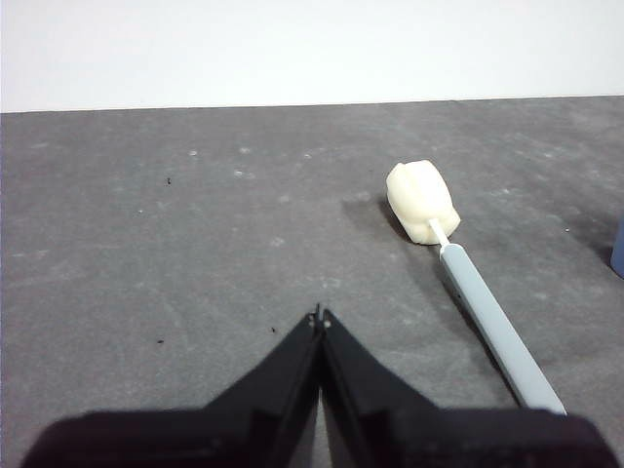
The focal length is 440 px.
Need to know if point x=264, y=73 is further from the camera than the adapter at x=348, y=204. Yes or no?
I don't see an adapter.

